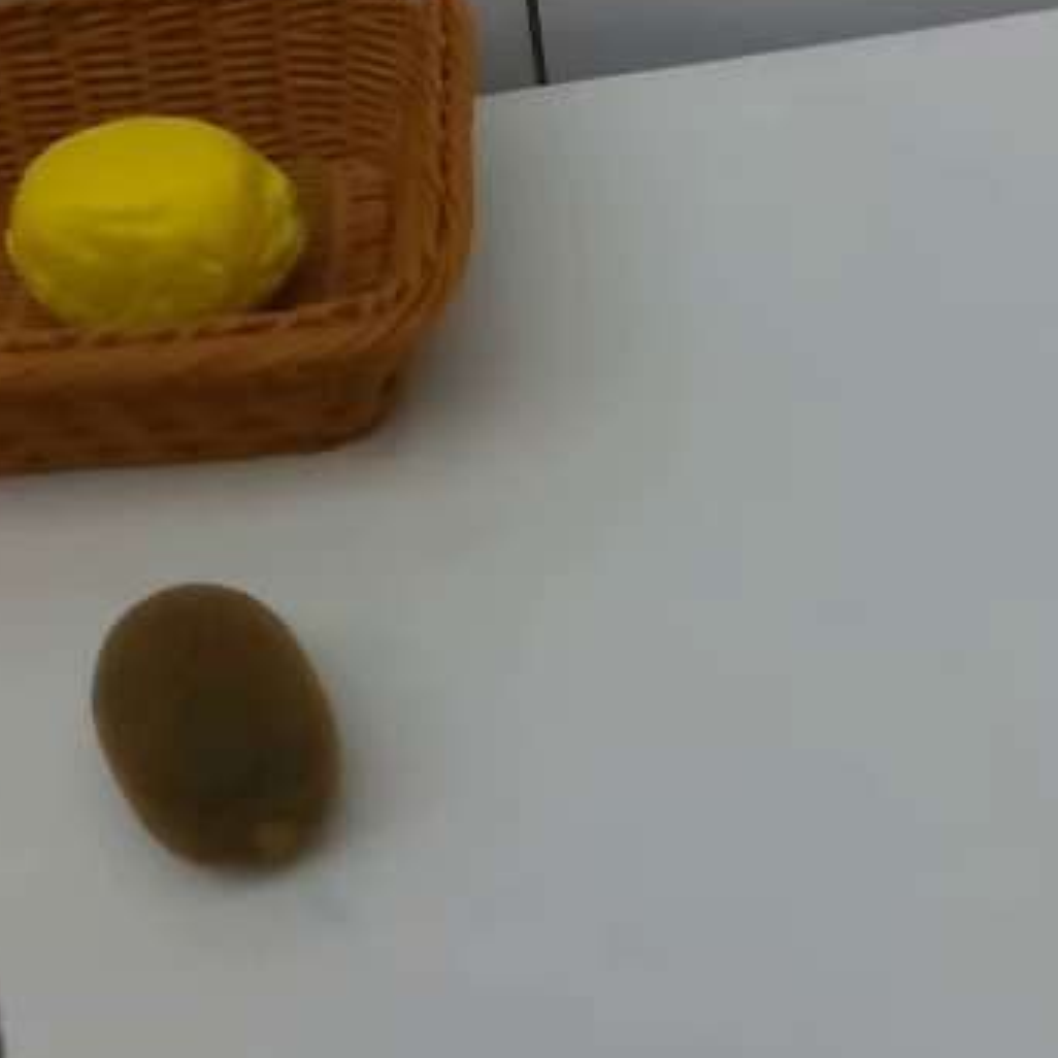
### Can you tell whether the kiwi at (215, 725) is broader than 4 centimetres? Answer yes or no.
yes

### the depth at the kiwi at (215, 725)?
43.2 centimetres

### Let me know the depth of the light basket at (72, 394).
50.3 centimetres

